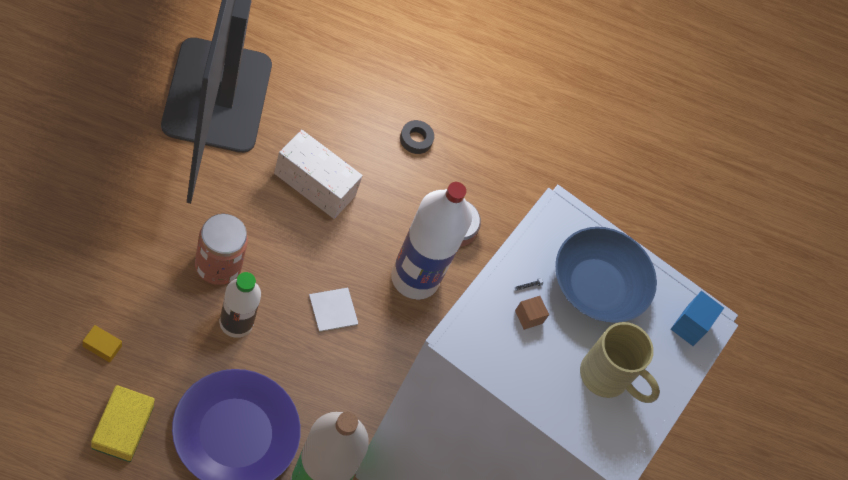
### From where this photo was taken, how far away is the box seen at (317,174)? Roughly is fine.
8 feet

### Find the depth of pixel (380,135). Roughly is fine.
8 feet

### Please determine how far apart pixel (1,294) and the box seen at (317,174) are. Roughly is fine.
2 feet

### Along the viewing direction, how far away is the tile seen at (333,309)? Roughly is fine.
8 feet

